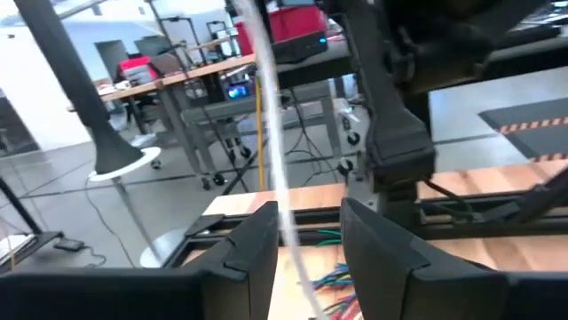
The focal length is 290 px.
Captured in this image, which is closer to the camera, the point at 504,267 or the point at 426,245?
the point at 426,245

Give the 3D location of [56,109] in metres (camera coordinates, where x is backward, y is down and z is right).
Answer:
(-4.132, -0.770, -3.346)

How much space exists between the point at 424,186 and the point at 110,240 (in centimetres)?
237.7

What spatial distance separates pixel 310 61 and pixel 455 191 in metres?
0.439

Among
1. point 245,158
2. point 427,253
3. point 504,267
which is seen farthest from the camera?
point 245,158

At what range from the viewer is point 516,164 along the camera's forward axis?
494 mm

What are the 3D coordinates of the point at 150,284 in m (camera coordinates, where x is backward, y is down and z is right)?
(-0.034, 0.014, -0.016)

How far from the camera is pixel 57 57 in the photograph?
137.2 cm

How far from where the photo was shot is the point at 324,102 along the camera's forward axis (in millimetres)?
1988

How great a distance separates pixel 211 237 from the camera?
513mm

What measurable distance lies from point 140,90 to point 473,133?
2597 mm

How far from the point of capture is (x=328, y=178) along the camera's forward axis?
6.973 ft

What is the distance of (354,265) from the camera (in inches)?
3.62

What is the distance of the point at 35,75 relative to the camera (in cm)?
392.8

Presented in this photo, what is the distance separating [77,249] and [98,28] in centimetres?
349.6

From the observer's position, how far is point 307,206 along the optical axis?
1.817ft

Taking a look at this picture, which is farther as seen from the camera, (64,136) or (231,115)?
(64,136)

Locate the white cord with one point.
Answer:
[271, 133]
